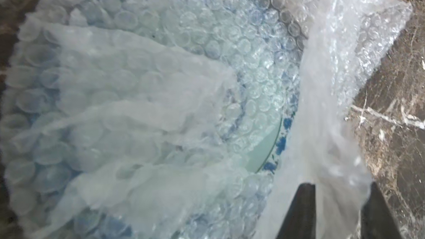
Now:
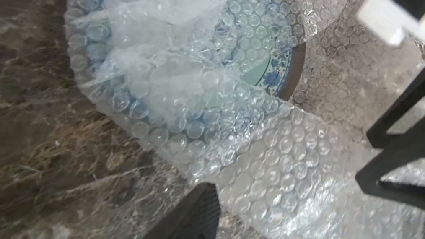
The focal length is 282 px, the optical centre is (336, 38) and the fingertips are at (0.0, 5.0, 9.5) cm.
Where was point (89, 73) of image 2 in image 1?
[40, 216]
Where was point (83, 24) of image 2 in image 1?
[28, 143]
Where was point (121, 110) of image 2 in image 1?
out of view
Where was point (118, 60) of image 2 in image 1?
[83, 191]
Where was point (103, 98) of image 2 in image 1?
out of view
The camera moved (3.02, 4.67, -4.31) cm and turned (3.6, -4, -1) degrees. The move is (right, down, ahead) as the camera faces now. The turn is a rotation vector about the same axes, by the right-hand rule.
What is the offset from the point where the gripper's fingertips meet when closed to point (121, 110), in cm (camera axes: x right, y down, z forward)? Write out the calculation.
In image 1: out of view, so can't triangulate
Estimated depth: about 15.6 cm
Right of the camera: about -11.9 cm
Down from the camera: about 3.7 cm
From the fingertips = (right, down, depth) - fingertips = (-11.9, 3.7, 15.6) - (0.0, 5.0, 9.5) = (-11.9, -1.3, 6.1) cm
Is that point where the fingertips would close? no
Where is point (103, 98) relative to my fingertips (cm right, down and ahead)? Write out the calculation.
In image 1: out of view, so can't triangulate
Estimated depth: about 15.3 cm
Right of the camera: about -12.7 cm
Down from the camera: about 3.1 cm
From the fingertips = (right, down, depth) - fingertips = (-12.7, 3.1, 15.3) - (0.0, 5.0, 9.5) = (-12.7, -1.9, 5.8) cm
Is that point where the fingertips would close? no
